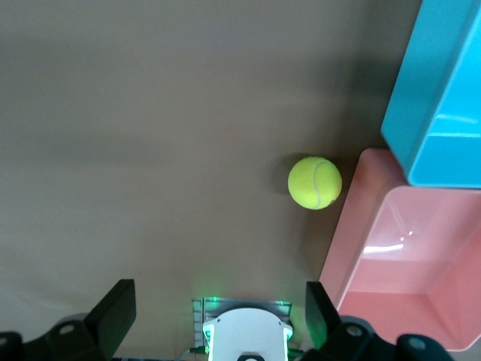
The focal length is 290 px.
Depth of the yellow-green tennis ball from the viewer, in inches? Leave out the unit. 13.8
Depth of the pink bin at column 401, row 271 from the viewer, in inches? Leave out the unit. 20.1
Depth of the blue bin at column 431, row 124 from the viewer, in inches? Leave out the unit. 9.9
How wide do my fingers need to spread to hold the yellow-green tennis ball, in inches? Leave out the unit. 2.6
